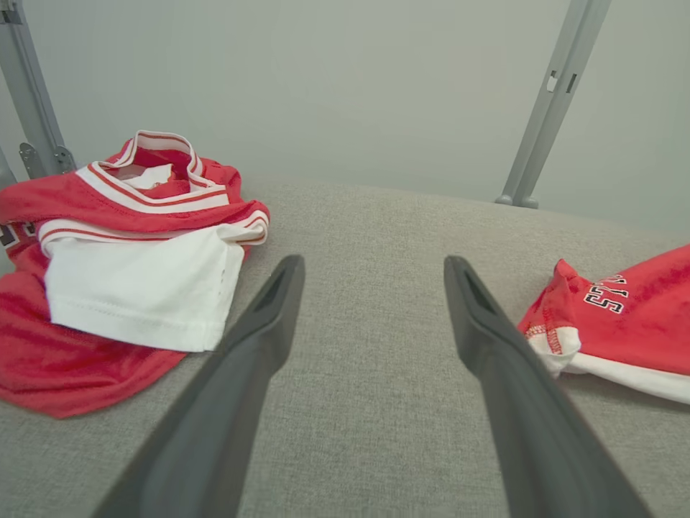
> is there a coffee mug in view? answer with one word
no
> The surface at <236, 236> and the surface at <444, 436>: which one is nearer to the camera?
the surface at <444, 436>
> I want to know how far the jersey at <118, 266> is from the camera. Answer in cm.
20.2 cm
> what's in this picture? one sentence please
two crumpled red and white garments lie on a gray fabric surface, with a pair of dark gripper fingers in front and a pale wall behind.
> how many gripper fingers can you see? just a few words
two gripper fingers
